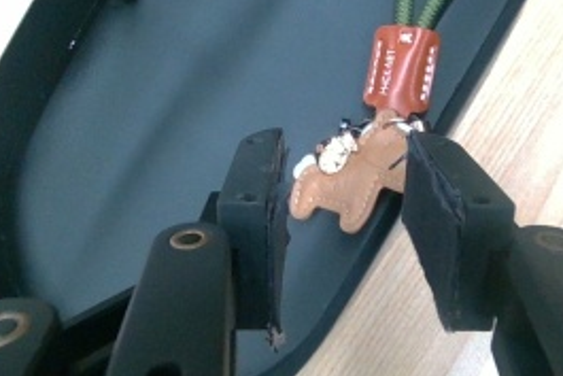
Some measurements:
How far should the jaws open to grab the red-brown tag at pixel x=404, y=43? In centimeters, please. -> Just about 2.4 cm.
